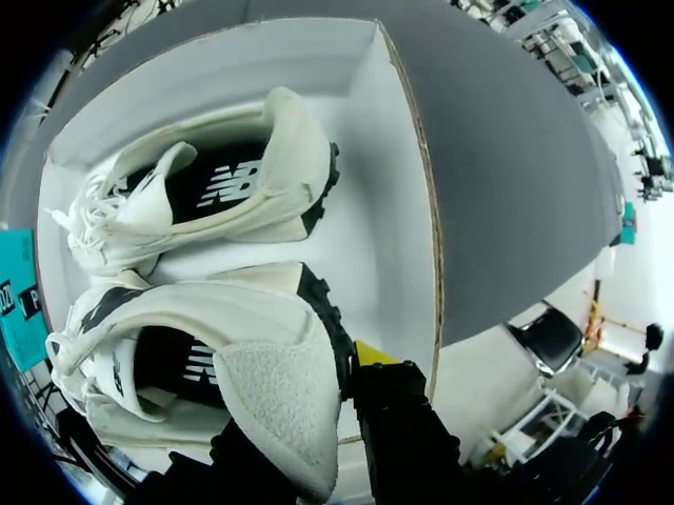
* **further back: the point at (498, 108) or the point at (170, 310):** The point at (498, 108)
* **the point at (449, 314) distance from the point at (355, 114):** 24.3 cm
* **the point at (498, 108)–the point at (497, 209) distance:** 18.5 cm
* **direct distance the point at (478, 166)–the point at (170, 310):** 32.3 cm
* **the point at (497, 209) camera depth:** 23.4 cm
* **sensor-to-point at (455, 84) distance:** 20.9 cm
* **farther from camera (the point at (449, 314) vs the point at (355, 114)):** The point at (449, 314)
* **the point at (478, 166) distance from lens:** 22.3 cm
